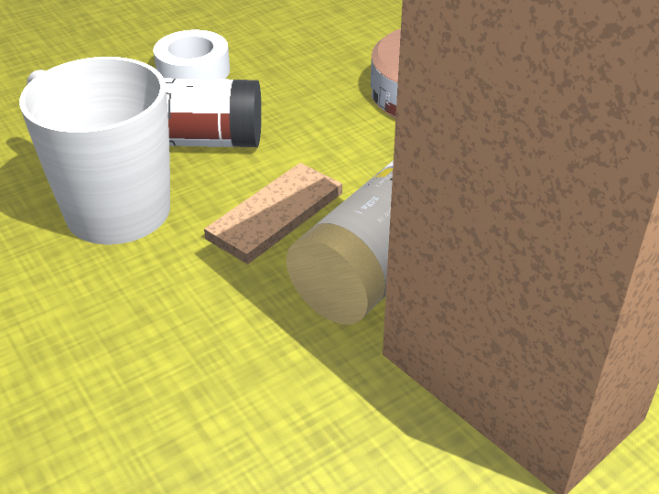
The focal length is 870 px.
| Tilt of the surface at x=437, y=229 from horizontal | 90 deg |
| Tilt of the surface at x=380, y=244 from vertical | 48 deg |
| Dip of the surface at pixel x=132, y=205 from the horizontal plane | 84 deg |
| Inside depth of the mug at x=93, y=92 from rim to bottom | 8 centimetres |
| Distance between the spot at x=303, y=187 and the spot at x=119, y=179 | 11 centimetres |
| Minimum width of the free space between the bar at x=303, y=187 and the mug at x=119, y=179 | 3 centimetres |
